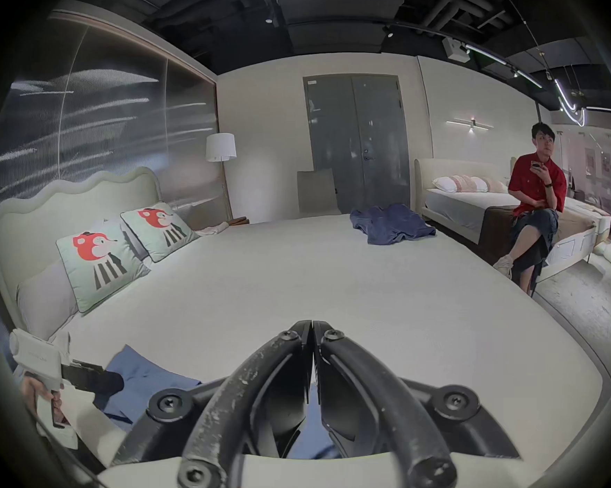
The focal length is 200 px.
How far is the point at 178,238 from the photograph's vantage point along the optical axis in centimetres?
106.3

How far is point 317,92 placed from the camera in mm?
2286

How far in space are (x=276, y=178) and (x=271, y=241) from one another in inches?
80.77

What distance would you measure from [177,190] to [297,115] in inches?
74.44

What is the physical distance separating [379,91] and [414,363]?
3.244 m

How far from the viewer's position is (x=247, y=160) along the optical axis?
2671 millimetres

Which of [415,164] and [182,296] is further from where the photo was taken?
[415,164]

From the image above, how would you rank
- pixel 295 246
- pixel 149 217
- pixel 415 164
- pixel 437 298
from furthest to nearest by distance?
pixel 415 164 → pixel 149 217 → pixel 295 246 → pixel 437 298

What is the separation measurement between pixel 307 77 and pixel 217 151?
1743mm

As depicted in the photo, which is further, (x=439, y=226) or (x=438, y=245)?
(x=439, y=226)

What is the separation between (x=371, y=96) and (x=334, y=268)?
289.0 centimetres

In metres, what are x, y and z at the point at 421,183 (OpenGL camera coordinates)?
(1.657, 0.874, -2.432)

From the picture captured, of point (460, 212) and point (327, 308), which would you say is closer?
point (327, 308)

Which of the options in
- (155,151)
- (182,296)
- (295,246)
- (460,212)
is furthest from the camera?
(460,212)

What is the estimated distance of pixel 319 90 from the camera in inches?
89.72

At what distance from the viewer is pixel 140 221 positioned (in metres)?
0.896

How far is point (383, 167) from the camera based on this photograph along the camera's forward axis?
8.551 feet

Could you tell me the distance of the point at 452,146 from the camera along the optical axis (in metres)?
2.291

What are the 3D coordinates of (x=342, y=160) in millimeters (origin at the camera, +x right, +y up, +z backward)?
(515, 1192, -2621)

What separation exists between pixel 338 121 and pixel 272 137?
97.6 cm

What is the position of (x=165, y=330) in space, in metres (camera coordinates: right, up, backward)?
(-0.355, -0.218, -0.388)

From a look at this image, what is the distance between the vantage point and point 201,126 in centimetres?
213.0

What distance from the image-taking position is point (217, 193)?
2.578 m
